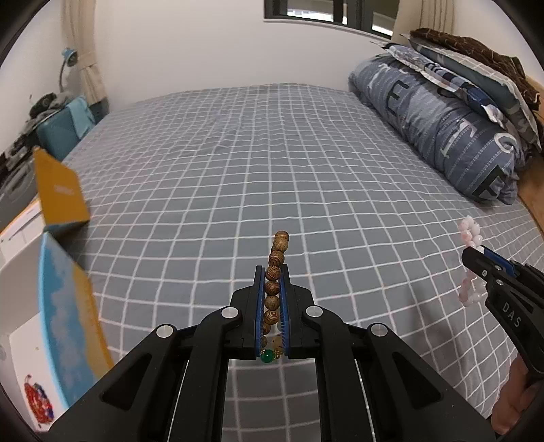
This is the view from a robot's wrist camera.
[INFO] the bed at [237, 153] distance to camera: 51 centimetres.
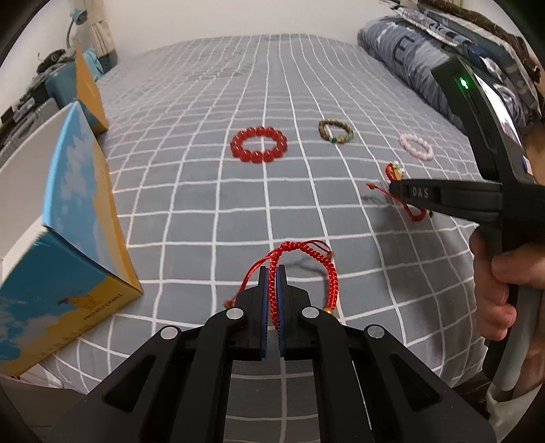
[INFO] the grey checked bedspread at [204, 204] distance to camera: 20 centimetres.
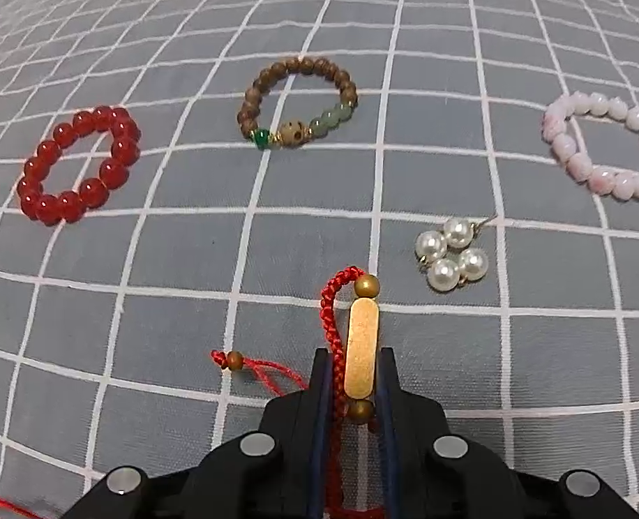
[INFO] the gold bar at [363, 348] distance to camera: 12 centimetres.
